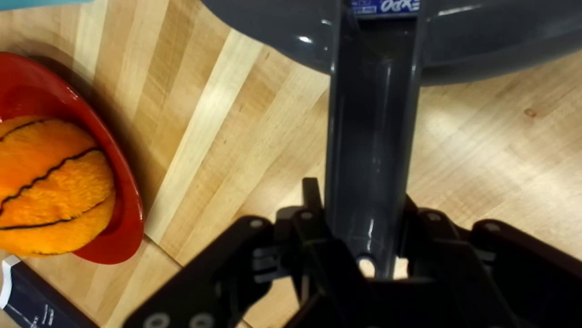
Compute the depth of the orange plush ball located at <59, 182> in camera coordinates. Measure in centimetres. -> around 28.9 centimetres
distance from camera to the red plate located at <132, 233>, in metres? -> around 0.366 metres
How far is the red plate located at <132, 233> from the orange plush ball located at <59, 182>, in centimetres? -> around 10.1 centimetres
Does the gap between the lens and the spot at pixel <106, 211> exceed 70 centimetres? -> no
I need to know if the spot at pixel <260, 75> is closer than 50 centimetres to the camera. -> yes
